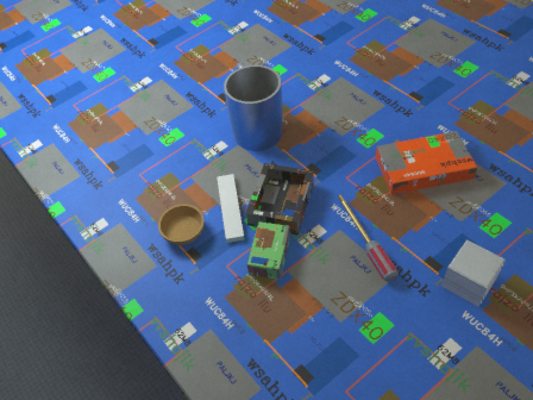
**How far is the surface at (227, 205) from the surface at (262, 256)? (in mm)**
96

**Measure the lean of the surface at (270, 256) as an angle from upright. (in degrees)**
90

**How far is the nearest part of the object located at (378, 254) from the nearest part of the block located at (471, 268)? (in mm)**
45

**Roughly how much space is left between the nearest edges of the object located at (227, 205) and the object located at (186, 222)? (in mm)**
23

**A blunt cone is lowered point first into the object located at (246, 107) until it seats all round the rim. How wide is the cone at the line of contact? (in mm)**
65

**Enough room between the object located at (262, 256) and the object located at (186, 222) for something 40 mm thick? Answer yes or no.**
Yes

